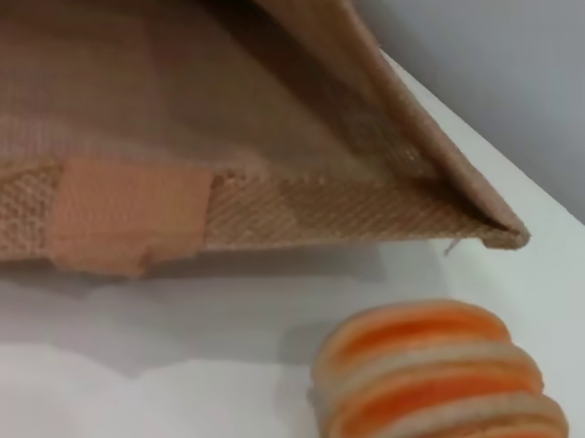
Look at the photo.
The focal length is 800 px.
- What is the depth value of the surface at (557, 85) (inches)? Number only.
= 15.0
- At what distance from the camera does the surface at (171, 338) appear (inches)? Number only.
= 8.5
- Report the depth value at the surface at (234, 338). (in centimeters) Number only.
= 22.4
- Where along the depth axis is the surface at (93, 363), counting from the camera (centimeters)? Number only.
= 20.3
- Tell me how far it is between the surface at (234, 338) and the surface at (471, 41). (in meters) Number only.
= 0.248
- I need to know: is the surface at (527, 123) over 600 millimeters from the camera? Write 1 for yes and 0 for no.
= 0
